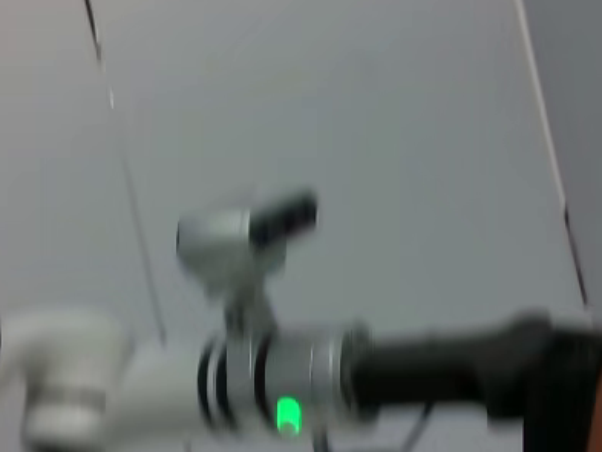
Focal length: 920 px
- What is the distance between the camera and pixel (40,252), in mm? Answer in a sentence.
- In camera coordinates, pixel (40,252) has a depth of 796 mm.
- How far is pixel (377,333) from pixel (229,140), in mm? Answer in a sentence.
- The vector from pixel (377,333) to pixel (229,140) has a length of 226 mm.
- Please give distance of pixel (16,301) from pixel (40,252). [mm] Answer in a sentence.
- Measured point to point, pixel (16,301) and pixel (40,252) are 46 mm apart.
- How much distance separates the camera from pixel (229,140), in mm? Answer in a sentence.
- Seen from the camera, pixel (229,140) lies at a depth of 835 mm.
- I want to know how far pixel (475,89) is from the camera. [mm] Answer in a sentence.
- The camera sees pixel (475,89) at a depth of 889 mm.
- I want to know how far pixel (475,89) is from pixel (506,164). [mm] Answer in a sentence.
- The actual distance between pixel (475,89) and pixel (506,164) is close to 78 mm.
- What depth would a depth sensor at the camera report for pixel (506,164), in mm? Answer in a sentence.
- Pixel (506,164) has a depth from the camera of 894 mm.
